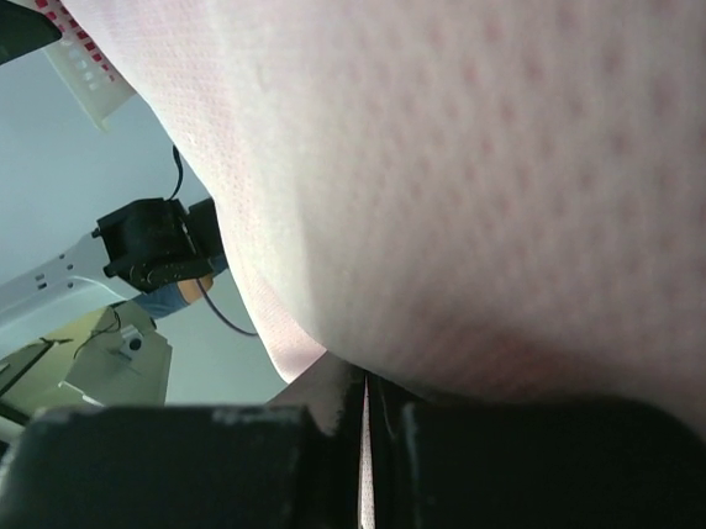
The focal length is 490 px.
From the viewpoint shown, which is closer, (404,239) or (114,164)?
(404,239)

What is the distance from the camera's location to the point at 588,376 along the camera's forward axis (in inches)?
2.37

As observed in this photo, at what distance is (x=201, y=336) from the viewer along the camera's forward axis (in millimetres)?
1119

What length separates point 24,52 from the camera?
10.22 inches

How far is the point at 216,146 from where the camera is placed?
11.2 centimetres

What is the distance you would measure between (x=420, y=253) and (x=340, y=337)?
0.110ft

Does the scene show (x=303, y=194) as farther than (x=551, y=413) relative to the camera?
Yes

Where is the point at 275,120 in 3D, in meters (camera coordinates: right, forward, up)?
(-0.013, 0.083, 0.025)

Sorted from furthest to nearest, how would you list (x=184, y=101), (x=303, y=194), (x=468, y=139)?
1. (x=184, y=101)
2. (x=303, y=194)
3. (x=468, y=139)

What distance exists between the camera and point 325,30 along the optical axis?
0.213 ft

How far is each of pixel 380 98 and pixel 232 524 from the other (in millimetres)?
51

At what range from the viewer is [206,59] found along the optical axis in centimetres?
9.8

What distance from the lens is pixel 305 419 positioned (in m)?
0.038

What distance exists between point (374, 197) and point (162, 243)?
17.28 inches

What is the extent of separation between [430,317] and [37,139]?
2.570ft

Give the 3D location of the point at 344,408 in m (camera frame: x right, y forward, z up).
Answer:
(-0.001, 0.075, -0.022)

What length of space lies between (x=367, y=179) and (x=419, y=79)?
0.059ft

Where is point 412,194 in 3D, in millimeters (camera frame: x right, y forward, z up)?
(8, 66, 10)

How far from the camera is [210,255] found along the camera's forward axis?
0.499m

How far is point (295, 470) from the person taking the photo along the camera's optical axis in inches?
1.37

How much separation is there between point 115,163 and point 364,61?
0.803 m

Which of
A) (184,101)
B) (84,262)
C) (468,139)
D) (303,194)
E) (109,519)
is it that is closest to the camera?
(109,519)

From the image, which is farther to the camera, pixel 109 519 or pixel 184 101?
pixel 184 101
